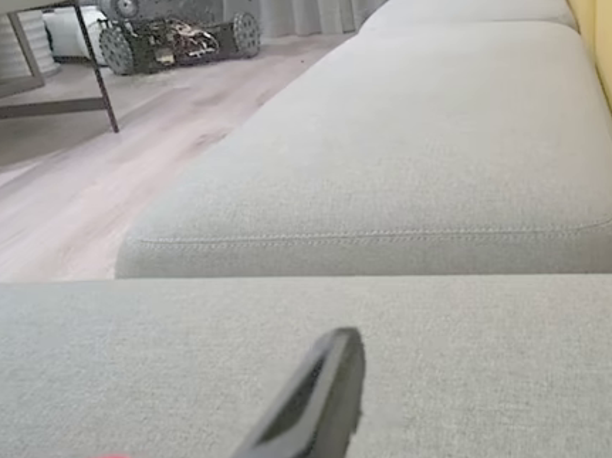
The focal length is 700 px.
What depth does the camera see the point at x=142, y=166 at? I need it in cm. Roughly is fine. About 217cm.
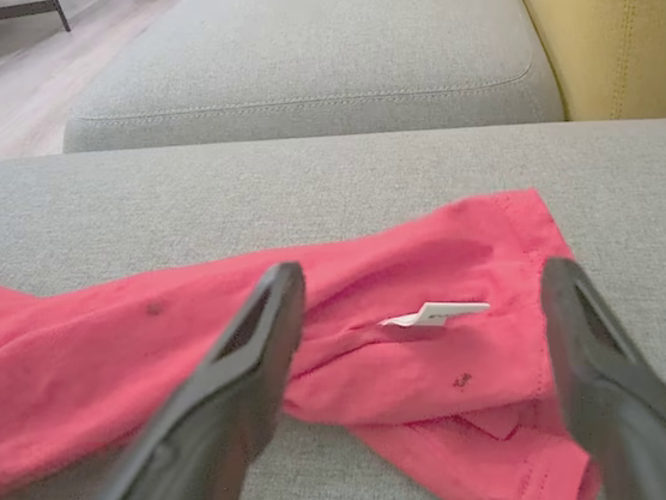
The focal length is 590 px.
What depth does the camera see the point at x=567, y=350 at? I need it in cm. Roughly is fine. About 9cm.
